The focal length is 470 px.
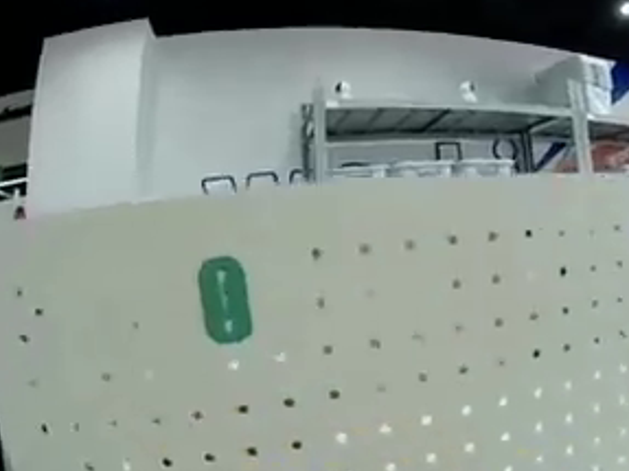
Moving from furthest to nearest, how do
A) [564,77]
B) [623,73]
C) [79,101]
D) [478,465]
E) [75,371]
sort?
1. [623,73]
2. [564,77]
3. [79,101]
4. [478,465]
5. [75,371]

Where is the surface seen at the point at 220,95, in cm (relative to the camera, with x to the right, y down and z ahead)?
(-61.4, -84.3, 272.8)

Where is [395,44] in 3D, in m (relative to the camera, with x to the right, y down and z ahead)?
(0.477, -1.290, 2.921)

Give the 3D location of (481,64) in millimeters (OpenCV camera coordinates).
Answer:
(1112, -1245, 2996)

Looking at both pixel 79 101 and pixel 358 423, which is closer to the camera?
pixel 358 423

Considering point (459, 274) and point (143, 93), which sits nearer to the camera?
point (459, 274)

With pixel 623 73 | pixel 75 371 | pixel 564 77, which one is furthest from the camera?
pixel 623 73

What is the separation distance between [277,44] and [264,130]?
1.921 feet

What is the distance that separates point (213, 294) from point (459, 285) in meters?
0.14

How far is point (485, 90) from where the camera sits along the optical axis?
9.769ft

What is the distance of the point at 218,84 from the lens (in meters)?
2.74

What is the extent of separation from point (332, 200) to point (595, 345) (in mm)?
201

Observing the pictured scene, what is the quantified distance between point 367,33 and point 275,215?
2989mm

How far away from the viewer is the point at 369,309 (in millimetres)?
250

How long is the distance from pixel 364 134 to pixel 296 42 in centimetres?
81.0

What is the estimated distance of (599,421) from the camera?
0.26m

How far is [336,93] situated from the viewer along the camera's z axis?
2.16m

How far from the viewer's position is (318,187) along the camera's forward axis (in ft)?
0.82

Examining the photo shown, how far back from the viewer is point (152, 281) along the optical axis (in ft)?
0.79

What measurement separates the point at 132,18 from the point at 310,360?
10.547ft

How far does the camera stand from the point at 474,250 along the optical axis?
0.26 m

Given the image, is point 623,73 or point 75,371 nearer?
point 75,371

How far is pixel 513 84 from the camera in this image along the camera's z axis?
118.63 inches
